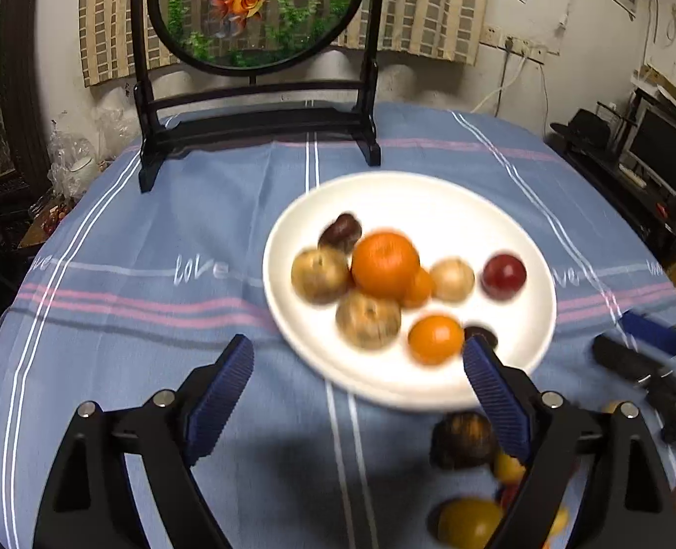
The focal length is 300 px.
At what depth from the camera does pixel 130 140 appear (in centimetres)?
92.0

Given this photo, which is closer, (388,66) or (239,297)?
(239,297)

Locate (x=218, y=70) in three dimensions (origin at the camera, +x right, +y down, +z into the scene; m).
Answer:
(-0.171, -0.278, 0.326)

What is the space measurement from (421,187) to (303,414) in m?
0.261

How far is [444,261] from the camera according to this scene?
239 mm

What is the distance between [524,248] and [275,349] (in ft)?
0.816

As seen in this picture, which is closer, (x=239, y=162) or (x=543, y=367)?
(x=543, y=367)

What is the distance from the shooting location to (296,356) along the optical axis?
0.201m

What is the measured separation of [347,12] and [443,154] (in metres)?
0.261

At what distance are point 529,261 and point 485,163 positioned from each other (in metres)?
0.230

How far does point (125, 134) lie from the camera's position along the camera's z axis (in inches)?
35.58

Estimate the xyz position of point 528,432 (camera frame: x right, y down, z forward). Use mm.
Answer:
(49, 43, 61)

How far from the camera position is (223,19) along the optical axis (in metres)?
0.274

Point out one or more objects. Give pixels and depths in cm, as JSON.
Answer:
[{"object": "blue striped cloth", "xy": [169, 219], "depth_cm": 30.6}, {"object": "white plate", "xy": [406, 193], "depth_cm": 32.0}, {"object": "fish screen", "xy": [258, 6], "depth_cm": 27.1}]

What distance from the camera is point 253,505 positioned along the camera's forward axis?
0.462 feet

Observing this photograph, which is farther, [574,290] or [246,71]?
[246,71]

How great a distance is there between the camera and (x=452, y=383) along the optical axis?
19.3 cm

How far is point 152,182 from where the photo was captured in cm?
35.9
